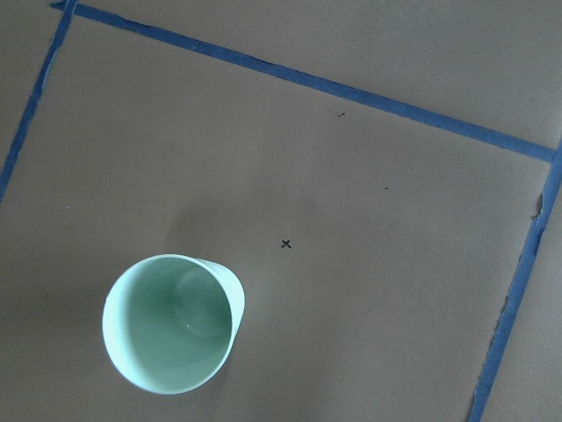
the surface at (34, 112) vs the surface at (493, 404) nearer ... The surface at (493, 404)
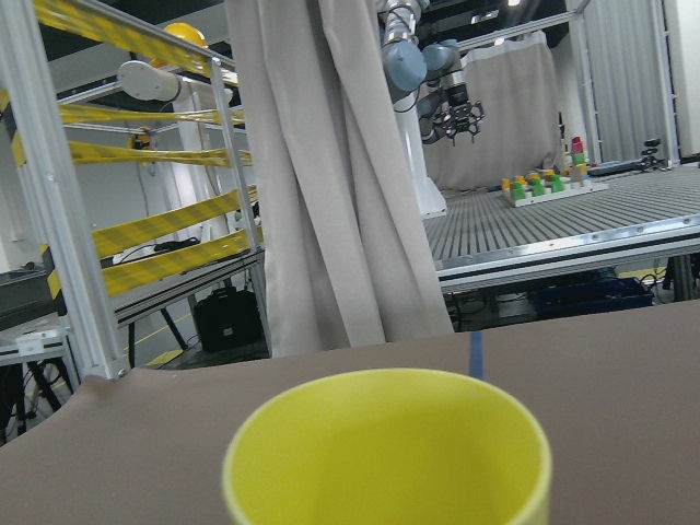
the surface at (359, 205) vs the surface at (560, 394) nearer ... The surface at (560, 394)
